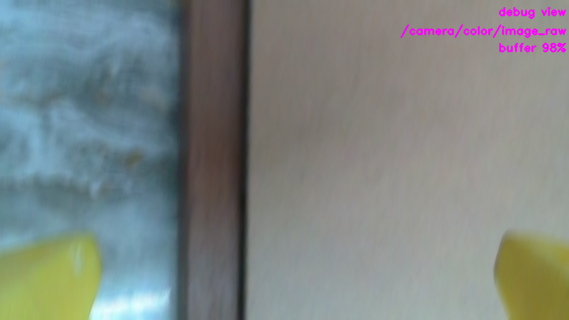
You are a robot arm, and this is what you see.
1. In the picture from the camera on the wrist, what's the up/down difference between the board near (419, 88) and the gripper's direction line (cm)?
up by 1.8
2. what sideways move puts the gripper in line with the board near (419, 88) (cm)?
right by 4.2
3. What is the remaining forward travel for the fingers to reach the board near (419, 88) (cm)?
5.9
